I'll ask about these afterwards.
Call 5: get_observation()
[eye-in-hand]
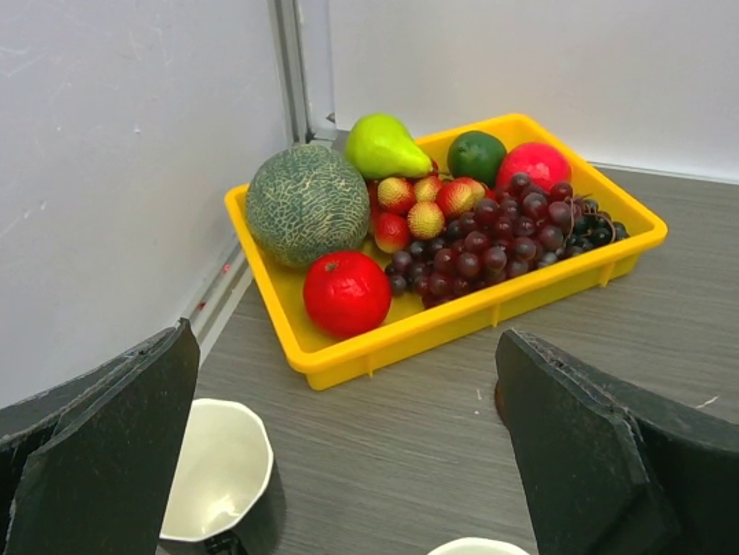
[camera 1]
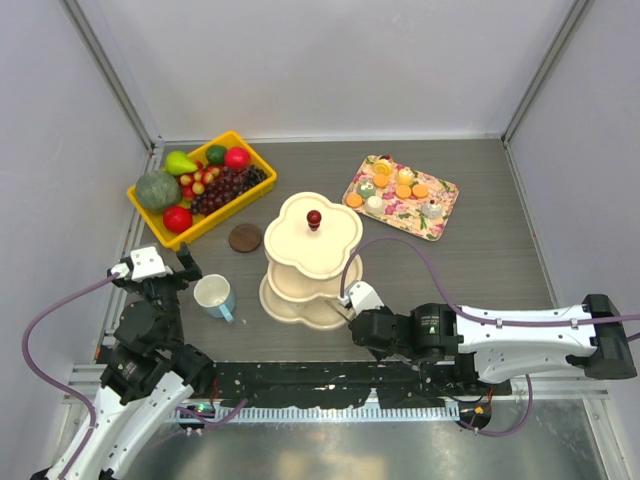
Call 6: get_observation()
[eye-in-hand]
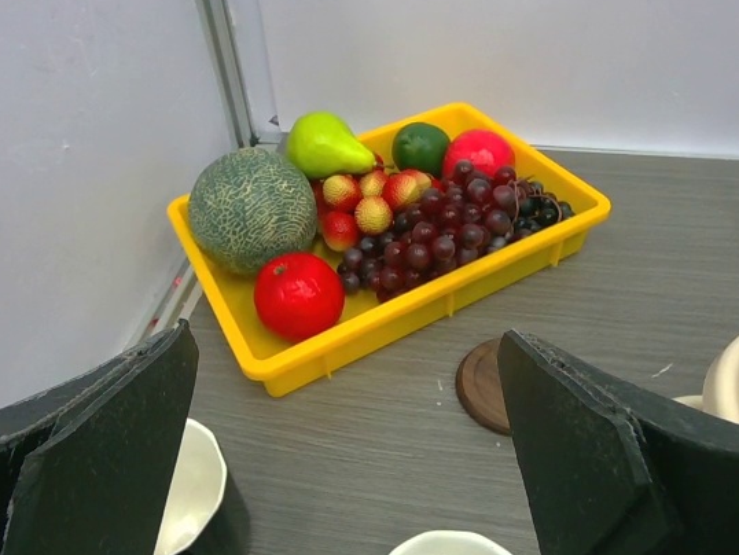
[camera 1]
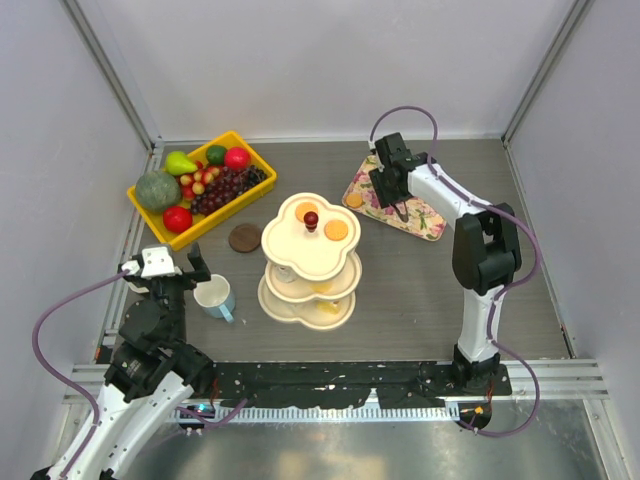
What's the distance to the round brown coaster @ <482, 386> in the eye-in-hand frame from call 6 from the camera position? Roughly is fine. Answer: It's roughly 43 centimetres from the lens.
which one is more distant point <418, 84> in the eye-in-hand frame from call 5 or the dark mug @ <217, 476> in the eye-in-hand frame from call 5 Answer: I think point <418, 84> in the eye-in-hand frame from call 5.
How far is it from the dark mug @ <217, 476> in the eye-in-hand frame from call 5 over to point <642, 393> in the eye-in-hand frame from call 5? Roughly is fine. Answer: Roughly 32 centimetres.
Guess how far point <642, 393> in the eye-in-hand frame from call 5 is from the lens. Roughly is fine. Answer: Approximately 10 centimetres.
